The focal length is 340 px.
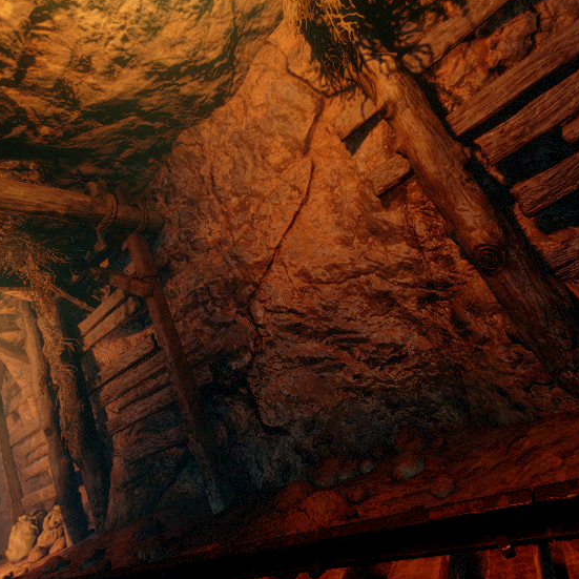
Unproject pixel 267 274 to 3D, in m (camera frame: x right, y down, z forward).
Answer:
(-0.27, -0.18, 4.03)

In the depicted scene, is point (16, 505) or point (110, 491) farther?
point (16, 505)

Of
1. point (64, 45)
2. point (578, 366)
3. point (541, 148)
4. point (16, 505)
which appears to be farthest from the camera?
point (16, 505)

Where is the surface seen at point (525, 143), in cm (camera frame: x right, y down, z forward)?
(175, -109, 255)

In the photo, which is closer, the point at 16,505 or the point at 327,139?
the point at 327,139

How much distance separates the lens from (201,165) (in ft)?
15.3

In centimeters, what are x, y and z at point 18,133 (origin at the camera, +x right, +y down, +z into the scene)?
(-282, -162, 339)

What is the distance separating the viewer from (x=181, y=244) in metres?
4.93

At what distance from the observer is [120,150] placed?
436 centimetres

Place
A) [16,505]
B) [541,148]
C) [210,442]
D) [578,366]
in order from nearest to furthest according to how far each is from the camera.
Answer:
[578,366] < [541,148] < [210,442] < [16,505]

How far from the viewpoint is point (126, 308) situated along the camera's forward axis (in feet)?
16.9

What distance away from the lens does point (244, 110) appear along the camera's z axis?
13.8 ft

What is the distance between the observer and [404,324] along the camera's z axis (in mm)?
3400

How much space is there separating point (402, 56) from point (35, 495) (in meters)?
9.63

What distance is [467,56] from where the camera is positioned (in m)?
2.84

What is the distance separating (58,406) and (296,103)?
21.8 ft

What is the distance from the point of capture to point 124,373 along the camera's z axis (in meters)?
5.47

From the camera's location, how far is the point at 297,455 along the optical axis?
3.67 meters

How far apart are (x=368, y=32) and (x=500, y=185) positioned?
1716 millimetres

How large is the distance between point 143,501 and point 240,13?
6.41 m

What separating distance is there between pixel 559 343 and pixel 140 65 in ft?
14.4

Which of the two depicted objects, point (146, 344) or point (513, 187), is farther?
point (146, 344)

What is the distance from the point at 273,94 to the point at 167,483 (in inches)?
223
